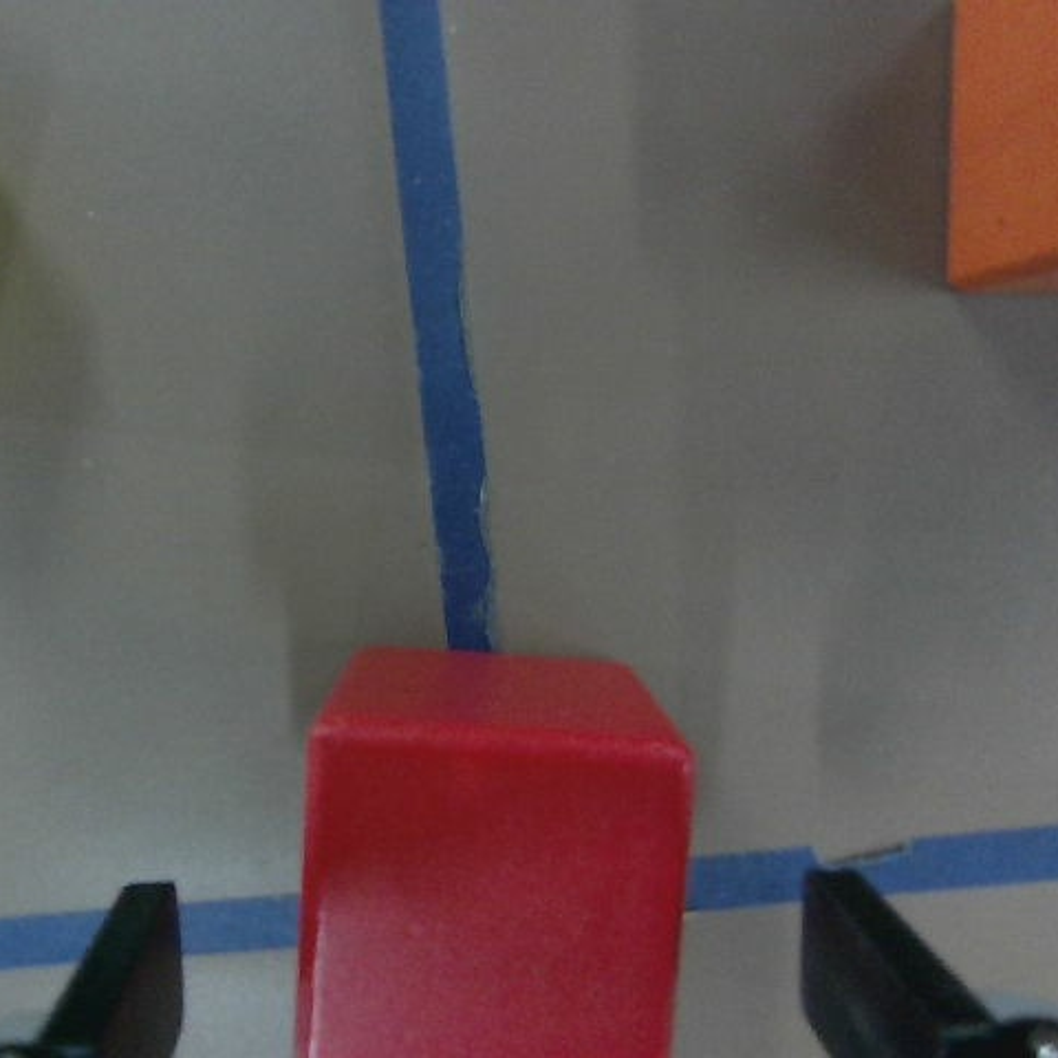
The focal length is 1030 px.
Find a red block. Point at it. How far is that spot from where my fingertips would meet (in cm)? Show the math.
Where the fingertips would meet: at (483, 898), depth ≈ 16.0 cm
Red block: at (499, 814), depth ≈ 13.1 cm
Ahead = object depth − fingertip depth = 13.1 − 16.0 = -2.9 cm
Right of the fingertips ≈ 0.0 cm
Down from the fingertips ≈ -2.1 cm
Straight-line distance = √(ahead² + right² + down²) = √((-2.9)² + 0.0² + (-2.1)²) = 3.6 cm
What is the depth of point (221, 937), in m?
0.187
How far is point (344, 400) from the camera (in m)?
0.176
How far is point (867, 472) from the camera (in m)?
0.171
